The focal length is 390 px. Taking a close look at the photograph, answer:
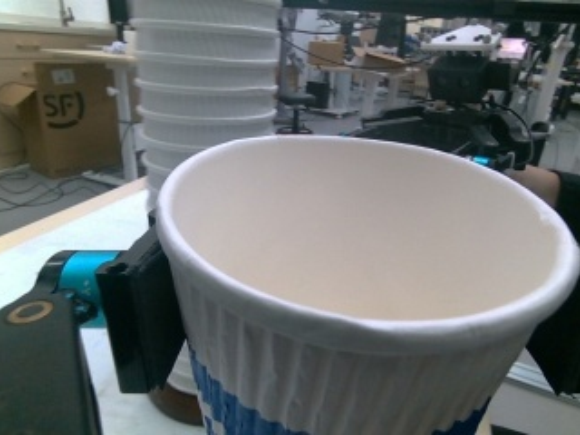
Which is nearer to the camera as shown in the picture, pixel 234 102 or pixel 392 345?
pixel 392 345

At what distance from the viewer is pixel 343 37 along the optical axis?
2689 mm

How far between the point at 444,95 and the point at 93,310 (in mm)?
288

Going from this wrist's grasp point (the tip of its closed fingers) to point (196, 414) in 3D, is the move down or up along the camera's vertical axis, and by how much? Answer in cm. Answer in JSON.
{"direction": "down", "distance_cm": 12.5}

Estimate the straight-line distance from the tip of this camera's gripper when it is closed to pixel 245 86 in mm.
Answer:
129

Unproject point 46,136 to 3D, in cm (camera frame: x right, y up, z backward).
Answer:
(-140.7, 46.7, -233.1)

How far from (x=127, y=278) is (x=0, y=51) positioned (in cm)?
300.1

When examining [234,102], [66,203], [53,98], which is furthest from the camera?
[53,98]

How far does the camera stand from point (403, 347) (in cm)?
4.9

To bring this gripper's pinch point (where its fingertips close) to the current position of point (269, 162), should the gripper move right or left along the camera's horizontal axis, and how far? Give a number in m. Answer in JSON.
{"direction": "left", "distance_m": 0.020}

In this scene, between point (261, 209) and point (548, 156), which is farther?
point (548, 156)

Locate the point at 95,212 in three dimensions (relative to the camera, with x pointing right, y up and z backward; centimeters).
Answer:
(-27.6, 0.6, -57.1)

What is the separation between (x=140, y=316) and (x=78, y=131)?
8.981 ft

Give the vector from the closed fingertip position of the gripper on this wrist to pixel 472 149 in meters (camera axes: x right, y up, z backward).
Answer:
(0.106, 0.052, -0.141)

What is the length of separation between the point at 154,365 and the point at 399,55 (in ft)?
10.016

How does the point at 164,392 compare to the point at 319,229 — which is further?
the point at 164,392

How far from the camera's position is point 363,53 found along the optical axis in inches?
101.83

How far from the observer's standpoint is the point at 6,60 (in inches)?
94.35

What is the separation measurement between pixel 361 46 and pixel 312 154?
2.911 metres

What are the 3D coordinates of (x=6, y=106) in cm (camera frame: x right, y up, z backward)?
(-161.4, 63.6, -230.6)

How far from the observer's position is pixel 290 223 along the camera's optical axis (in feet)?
0.330

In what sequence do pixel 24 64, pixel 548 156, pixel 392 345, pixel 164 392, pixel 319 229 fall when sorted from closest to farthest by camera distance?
pixel 392 345 < pixel 319 229 < pixel 164 392 < pixel 24 64 < pixel 548 156

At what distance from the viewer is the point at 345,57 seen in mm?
2643

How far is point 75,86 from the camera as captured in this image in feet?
7.711

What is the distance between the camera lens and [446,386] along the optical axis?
0.057 meters

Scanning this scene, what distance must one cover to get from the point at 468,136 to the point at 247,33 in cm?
16.5

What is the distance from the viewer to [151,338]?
7.8 cm
